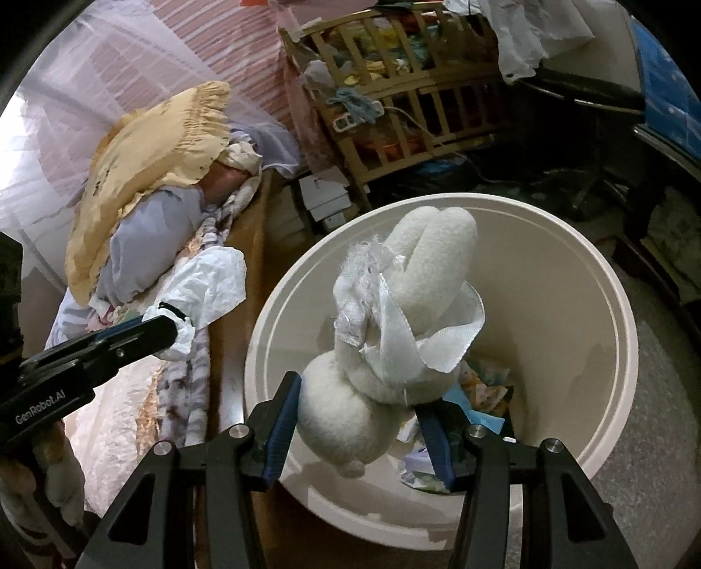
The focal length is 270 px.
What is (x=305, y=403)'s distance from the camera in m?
0.100

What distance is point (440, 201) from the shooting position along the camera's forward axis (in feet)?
0.744

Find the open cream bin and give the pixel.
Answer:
(614, 350)

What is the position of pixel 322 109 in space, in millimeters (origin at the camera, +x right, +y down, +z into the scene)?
(-98, -651, 692)

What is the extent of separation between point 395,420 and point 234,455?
0.194 feet

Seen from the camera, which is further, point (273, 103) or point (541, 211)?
point (273, 103)

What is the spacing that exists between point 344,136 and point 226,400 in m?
0.882

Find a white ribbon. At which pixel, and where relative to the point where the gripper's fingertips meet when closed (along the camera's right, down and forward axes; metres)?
[394, 315], offset (0.010, -0.035, -0.056)

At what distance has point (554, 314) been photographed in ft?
0.630

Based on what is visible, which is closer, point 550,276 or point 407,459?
point 550,276

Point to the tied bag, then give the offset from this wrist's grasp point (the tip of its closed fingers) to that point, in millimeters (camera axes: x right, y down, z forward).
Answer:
[202, 289], offset (-99, -50, 26)

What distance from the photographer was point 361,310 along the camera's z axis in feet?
0.275

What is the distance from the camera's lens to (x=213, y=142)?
35.3 centimetres

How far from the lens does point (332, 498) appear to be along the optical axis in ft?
0.365

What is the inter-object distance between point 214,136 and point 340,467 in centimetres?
51.9

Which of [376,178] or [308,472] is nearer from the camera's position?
[308,472]

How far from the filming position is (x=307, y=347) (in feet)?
0.765

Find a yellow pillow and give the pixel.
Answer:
[149,166]

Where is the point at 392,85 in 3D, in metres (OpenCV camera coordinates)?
(0.131, -0.740, 0.651)

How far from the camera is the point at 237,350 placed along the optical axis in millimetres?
207

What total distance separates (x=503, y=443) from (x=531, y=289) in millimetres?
203
